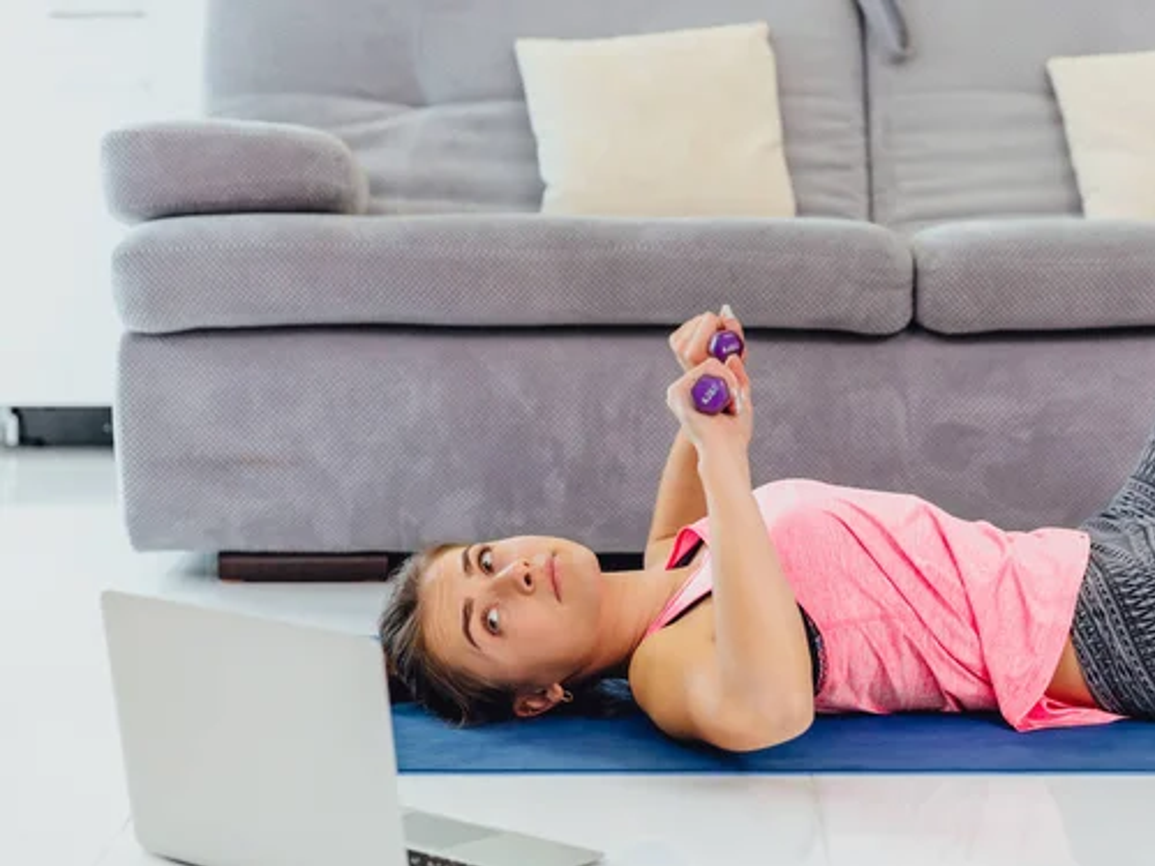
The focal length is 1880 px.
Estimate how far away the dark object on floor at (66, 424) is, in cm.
465.2
